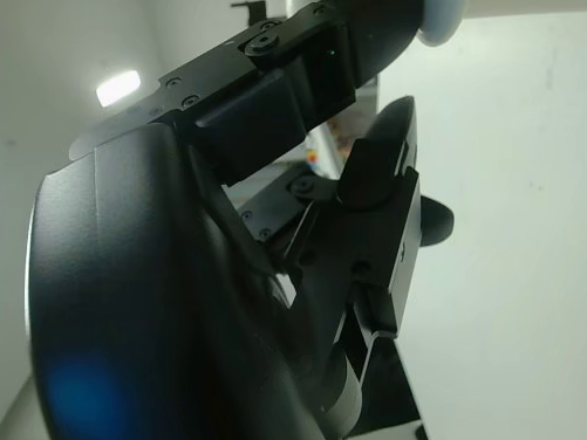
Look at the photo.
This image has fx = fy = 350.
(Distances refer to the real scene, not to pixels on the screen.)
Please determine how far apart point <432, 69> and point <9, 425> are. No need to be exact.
~387 cm
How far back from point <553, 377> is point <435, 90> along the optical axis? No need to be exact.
Point <435, 90> sits 15 cm further back.
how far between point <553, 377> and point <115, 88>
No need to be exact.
My estimate is 410 cm.
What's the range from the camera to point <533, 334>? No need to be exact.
The camera is 30 cm from point <533, 334>.
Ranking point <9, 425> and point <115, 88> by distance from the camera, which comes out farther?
Point <115, 88> is more distant.
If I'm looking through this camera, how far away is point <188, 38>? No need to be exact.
I'd estimate 408 cm.
